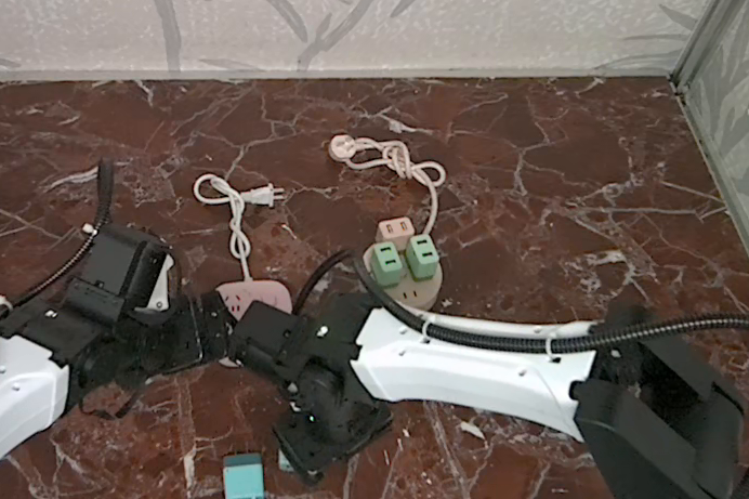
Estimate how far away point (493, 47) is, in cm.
125.3
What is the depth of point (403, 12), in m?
1.199
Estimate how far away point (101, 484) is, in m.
0.853
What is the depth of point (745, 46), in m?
1.152
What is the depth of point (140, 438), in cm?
88.3
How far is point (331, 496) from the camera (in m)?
0.845
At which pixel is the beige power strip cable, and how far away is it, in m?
(355, 150), 1.126 m
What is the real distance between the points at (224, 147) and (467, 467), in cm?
53.3
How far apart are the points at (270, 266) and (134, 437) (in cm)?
26.8
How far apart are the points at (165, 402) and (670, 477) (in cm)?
57.8
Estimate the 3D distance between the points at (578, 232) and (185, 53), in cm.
63.3
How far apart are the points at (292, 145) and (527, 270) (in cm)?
36.5
